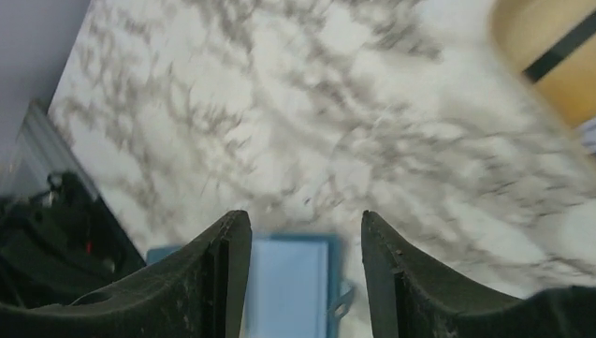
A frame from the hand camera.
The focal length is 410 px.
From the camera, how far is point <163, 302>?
7.0 cm

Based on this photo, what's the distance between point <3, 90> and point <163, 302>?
79.3 cm

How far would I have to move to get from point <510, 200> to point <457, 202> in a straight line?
3.7 cm

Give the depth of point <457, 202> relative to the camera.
30.1 cm

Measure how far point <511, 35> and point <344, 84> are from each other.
14.1 cm

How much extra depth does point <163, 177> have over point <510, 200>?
22.9 cm

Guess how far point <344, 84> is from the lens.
36.6 cm

